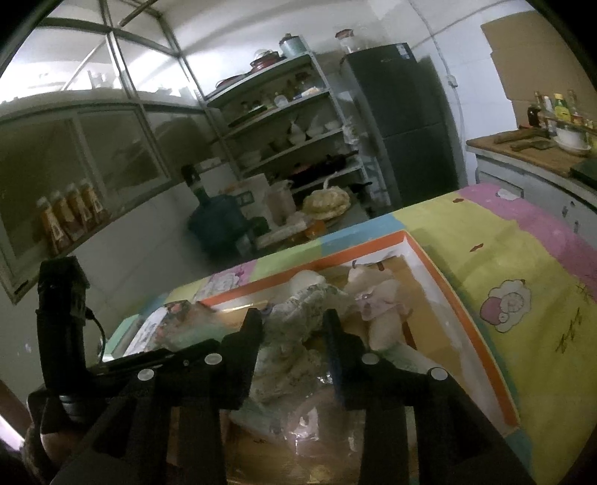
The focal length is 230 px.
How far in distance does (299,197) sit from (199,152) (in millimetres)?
918

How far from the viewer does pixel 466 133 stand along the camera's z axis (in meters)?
1.25

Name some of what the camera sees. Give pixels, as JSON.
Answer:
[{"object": "floral cloth", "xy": [295, 336]}]

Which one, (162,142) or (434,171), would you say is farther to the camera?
(434,171)

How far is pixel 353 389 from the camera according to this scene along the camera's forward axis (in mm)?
67

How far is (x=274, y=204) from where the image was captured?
141.1 centimetres

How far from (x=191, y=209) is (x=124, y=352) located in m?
0.99

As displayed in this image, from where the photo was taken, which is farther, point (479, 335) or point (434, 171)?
point (434, 171)

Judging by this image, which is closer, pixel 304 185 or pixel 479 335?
pixel 479 335

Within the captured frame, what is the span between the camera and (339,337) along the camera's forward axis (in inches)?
3.59

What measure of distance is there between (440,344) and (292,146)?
1930 mm

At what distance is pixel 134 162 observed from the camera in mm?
883

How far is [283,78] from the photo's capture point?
1.68 meters

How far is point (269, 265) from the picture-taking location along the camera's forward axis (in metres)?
0.40

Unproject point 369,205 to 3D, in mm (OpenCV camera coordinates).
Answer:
(673, -435, 1925)

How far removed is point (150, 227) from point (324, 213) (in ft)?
2.80

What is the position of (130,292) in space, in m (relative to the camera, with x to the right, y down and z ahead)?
(-0.542, 0.125, 0.613)

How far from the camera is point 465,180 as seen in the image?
62.66 inches
